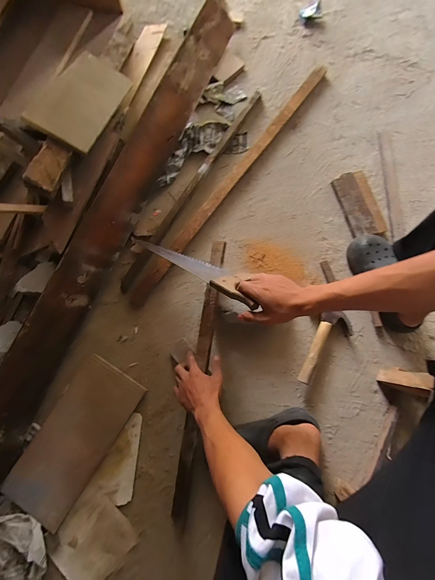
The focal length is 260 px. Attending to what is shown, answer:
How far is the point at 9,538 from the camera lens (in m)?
0.58

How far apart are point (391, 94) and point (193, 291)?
0.93 metres

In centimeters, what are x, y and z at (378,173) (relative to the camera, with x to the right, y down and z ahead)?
(48.9, -35.6, 77.7)

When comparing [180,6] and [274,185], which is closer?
[274,185]

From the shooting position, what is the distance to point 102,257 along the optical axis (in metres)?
0.70

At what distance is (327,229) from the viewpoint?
75.4 cm

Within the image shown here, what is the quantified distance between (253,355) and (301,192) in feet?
1.67

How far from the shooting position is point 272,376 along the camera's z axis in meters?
0.68

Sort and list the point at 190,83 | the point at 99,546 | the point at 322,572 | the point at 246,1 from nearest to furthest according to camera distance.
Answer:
the point at 322,572, the point at 99,546, the point at 190,83, the point at 246,1

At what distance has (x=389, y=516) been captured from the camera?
317 millimetres

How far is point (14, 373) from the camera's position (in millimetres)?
618

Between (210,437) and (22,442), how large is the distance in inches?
21.81

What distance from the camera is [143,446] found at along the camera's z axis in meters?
0.64

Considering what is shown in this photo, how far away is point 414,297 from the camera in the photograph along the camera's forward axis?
341 millimetres

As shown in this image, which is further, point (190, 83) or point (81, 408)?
point (190, 83)

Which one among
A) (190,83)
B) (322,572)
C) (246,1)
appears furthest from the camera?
(246,1)

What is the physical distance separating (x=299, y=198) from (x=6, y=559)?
3.839 ft

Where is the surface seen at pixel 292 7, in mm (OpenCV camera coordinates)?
(275, -1043, 941)

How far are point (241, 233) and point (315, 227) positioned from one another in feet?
0.73

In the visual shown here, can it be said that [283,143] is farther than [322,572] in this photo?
Yes

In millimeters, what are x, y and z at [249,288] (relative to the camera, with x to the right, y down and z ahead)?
(59, -3, 473)

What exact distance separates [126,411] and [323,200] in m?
0.81

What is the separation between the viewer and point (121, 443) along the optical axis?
2.118 feet
